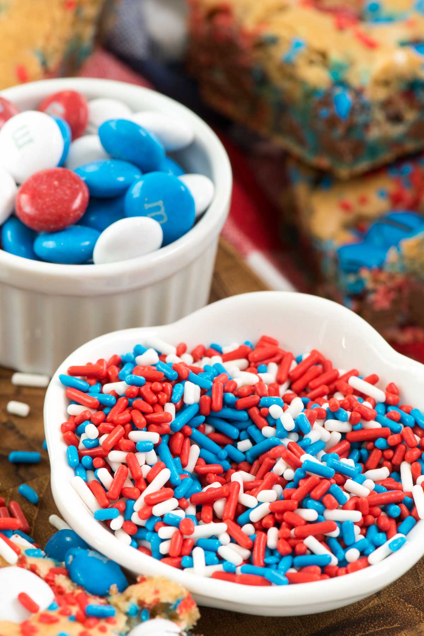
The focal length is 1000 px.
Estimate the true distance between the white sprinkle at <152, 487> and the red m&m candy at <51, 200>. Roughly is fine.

Somewhere around 6 cm.

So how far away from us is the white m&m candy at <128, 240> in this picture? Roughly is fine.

Looks like 18 cm.

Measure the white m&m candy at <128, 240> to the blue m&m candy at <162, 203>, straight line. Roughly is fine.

That's roughly 1 cm.

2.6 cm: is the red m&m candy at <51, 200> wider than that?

No

